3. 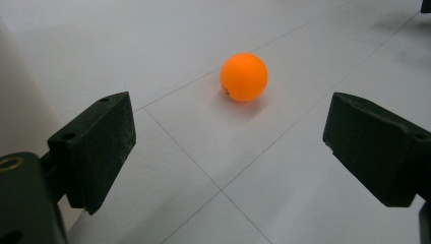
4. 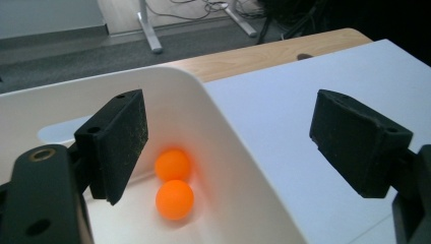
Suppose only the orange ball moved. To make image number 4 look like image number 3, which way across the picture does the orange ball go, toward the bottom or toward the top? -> toward the top
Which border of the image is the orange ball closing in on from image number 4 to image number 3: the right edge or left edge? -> right edge
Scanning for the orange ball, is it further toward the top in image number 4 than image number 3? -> no
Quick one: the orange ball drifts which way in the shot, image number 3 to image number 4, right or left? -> left
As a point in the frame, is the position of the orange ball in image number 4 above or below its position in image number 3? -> below
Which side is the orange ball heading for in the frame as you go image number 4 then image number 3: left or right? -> right
